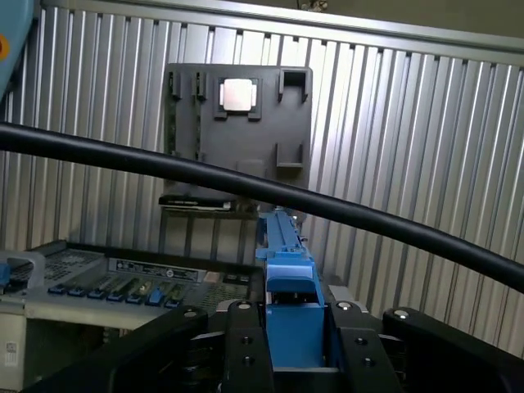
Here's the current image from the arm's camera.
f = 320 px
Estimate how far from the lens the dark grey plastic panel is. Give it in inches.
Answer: I'd estimate 17.6 inches.
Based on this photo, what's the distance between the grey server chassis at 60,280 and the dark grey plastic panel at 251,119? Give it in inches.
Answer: approx 12.0 inches
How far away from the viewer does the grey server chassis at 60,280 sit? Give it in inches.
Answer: I'd estimate 14.2 inches.
